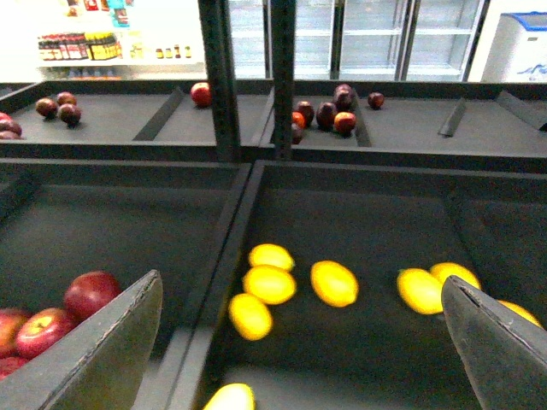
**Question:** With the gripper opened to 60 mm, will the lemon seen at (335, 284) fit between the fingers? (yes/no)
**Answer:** No.

